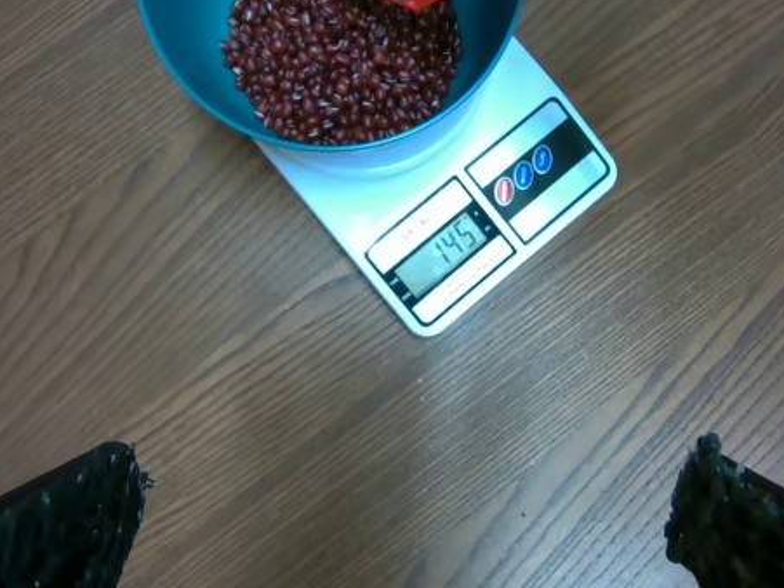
> How far forward is the small dark red-brown beans at pixel (329, 66), measured from the fingertips along where the gripper points?
22.1 centimeters
> From the wrist cam's point of view, where is the small dark red-brown beans at pixel (329, 66) relative to the gripper's aim, horizontally and vertically?
4.3 centimeters to the left, 4.3 centimeters up
> To grab the flat white rectangular scale at pixel (322, 197), do I steer left or right?
left
